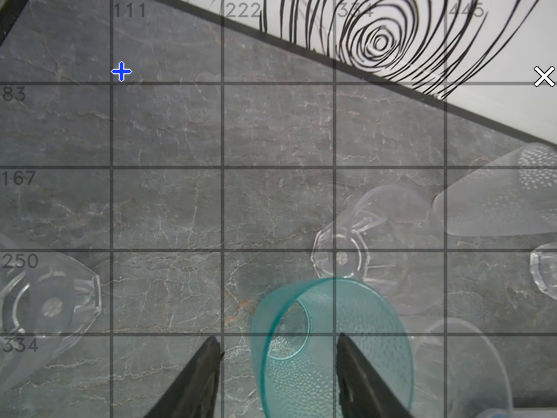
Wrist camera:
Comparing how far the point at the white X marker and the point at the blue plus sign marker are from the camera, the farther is the point at the white X marker.
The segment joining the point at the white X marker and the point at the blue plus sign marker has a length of 539 millimeters.
